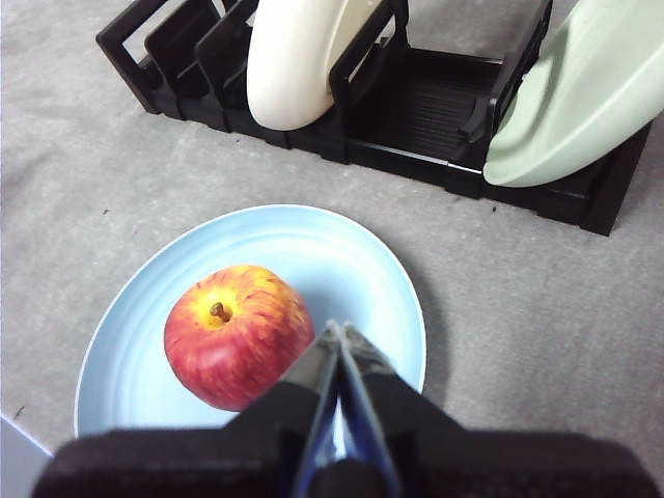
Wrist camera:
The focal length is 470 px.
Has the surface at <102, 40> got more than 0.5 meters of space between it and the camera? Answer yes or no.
No.

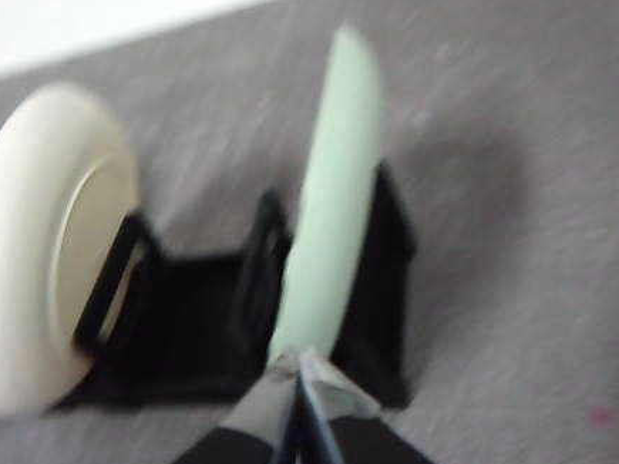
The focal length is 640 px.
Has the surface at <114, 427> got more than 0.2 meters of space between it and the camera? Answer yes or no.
Yes.

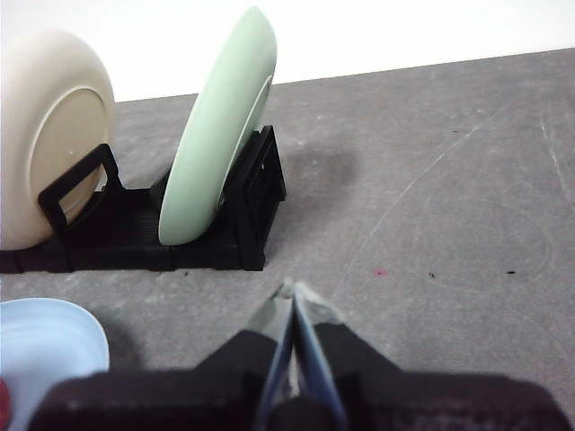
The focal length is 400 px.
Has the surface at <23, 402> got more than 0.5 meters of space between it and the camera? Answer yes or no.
No.

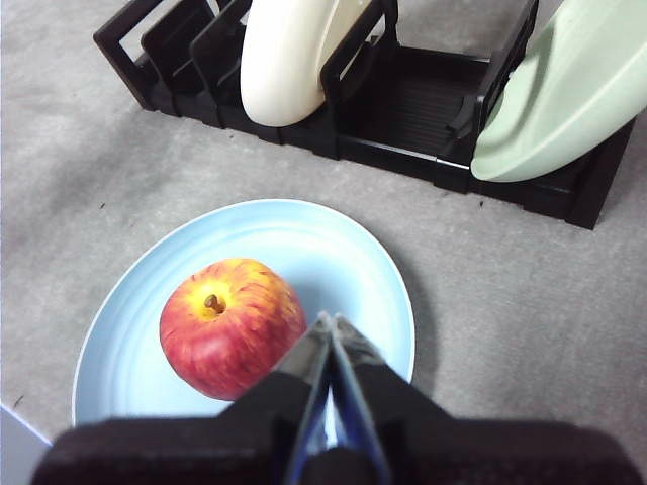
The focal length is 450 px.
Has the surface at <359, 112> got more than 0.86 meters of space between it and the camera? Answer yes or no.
No.

